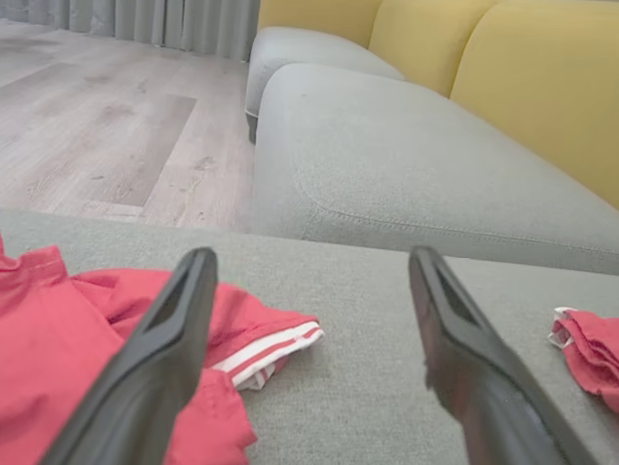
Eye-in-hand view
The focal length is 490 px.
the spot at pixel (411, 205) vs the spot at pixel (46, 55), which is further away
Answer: The spot at pixel (46, 55) is the farther one.
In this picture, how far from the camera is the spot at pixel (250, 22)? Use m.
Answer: I'd estimate 3.36 m.
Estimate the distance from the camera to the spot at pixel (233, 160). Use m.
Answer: I'd say 1.61 m.
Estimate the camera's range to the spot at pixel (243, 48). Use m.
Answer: The spot at pixel (243, 48) sits about 3.41 m away.
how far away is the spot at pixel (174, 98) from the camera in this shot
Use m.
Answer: Roughly 2.18 m.
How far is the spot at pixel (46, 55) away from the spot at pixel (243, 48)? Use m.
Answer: About 1.36 m.
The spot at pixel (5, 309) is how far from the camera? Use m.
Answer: 0.23 m, roughly.
